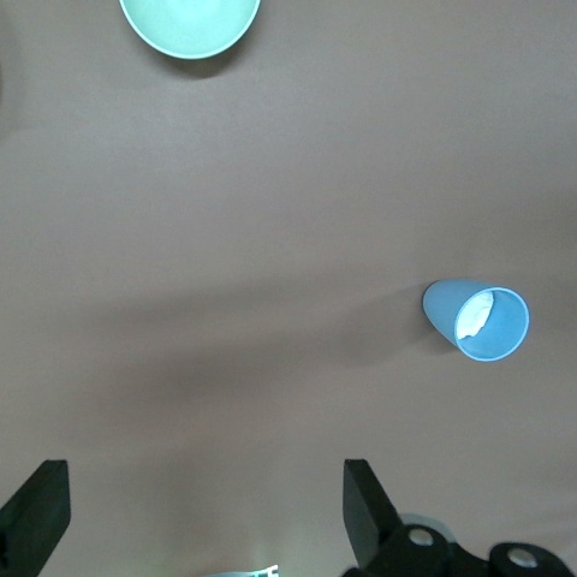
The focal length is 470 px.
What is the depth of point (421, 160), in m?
0.53
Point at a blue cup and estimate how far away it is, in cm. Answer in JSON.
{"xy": [501, 335], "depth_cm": 49.9}
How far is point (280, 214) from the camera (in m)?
0.53
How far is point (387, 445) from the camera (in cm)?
60.8
